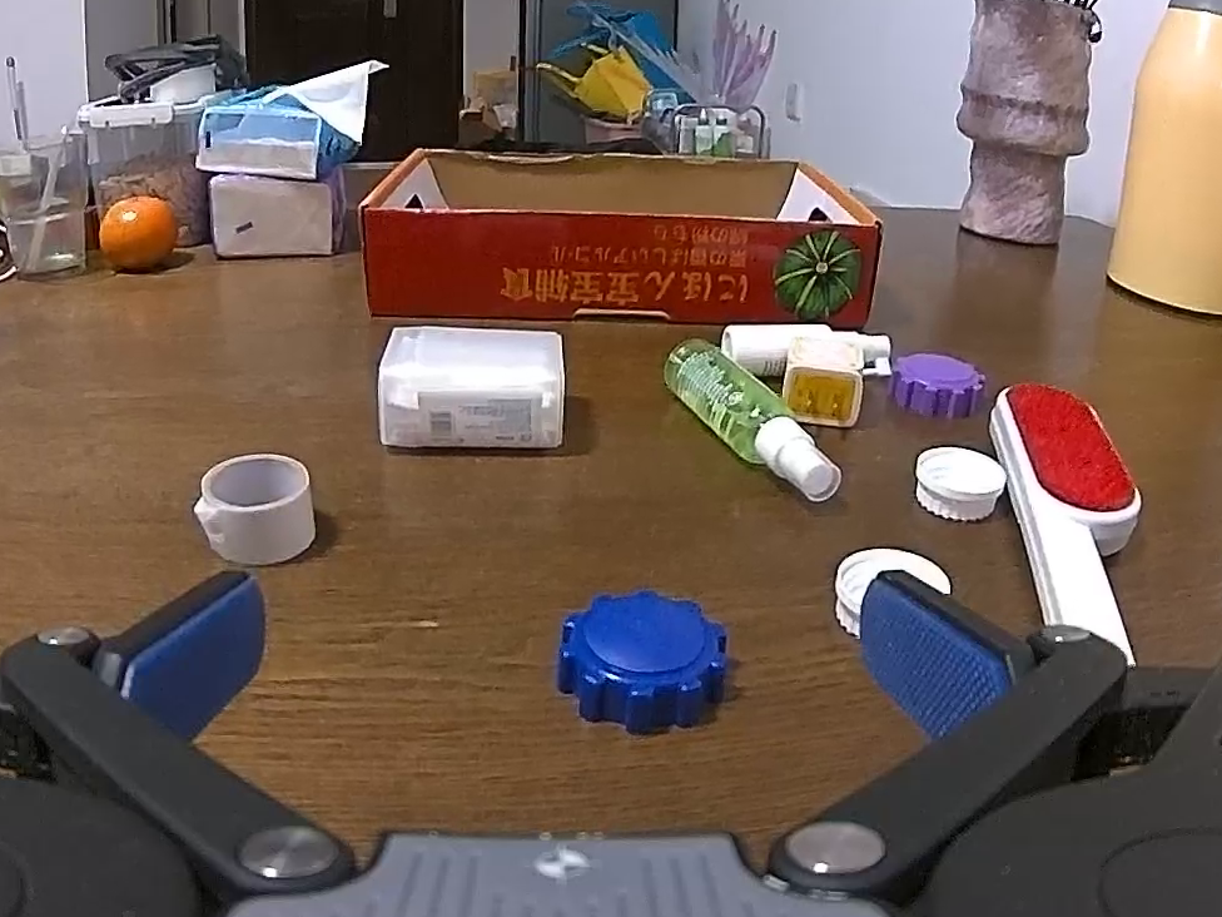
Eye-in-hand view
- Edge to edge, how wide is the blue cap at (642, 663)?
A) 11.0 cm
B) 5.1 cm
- B) 5.1 cm
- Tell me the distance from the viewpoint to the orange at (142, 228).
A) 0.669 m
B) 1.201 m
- A) 0.669 m
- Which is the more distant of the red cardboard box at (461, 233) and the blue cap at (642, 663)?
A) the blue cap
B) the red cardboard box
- B) the red cardboard box
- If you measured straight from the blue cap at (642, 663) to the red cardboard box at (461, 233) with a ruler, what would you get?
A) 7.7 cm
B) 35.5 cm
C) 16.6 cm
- B) 35.5 cm
